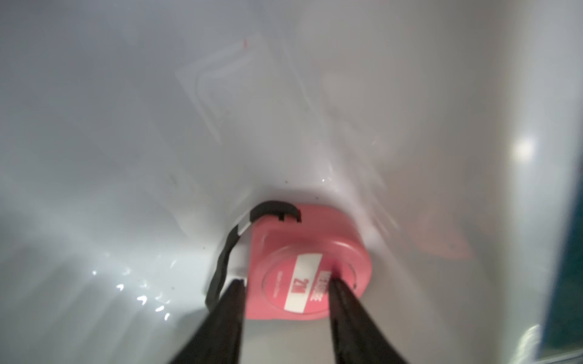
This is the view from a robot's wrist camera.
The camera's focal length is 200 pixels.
- lateral/vertical alignment correction for the strap located at <278, 209>
Give it in millimeters.
= left: 5, up: 37
- What's the forward offset of the strap located at <278, 209> from the fingertips along the tool axis in millimeters?
= 10
